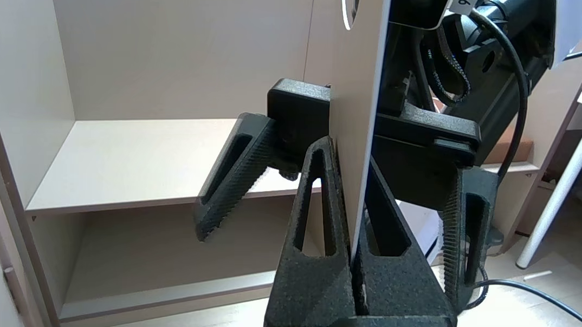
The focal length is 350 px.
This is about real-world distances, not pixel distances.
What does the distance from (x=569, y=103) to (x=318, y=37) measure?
834mm

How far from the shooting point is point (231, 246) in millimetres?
1273

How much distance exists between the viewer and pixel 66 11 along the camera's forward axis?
3.183ft

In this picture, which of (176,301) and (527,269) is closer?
(176,301)

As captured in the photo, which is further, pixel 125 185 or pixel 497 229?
pixel 497 229

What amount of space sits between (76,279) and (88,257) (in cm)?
8.6

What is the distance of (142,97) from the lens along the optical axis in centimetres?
114.8

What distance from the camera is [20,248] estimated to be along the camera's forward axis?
0.74 meters

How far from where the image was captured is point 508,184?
4.252 feet

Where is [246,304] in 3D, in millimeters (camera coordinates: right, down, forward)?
(-136, 439, 1116)

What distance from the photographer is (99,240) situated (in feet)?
3.84

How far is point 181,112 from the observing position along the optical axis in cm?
121.5

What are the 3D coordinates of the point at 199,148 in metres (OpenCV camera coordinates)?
(-0.284, -0.050, 1.130)

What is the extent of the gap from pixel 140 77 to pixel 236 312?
0.78 m

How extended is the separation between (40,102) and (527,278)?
1.64 meters

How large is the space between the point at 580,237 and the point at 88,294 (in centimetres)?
199.1

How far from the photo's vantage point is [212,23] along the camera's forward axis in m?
1.10

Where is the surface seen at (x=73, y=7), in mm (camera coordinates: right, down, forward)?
(-581, -419, 970)

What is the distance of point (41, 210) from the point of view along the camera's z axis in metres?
0.78

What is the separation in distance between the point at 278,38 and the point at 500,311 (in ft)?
3.88
